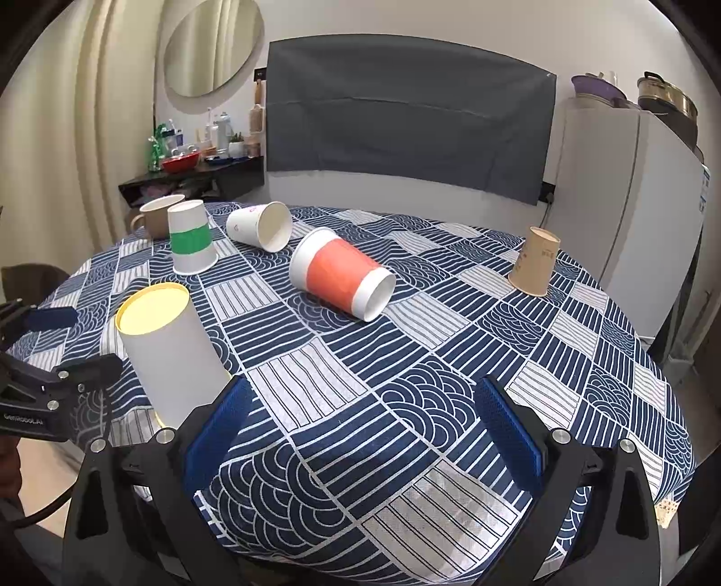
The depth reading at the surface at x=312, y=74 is 804 mm.
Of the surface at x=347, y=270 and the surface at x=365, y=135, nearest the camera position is the surface at x=347, y=270.
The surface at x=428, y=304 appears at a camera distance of 311 mm.
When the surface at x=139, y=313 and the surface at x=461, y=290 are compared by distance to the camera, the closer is the surface at x=139, y=313.
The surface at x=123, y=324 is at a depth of 116 mm.
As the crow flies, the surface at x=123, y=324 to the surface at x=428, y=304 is 290 mm.
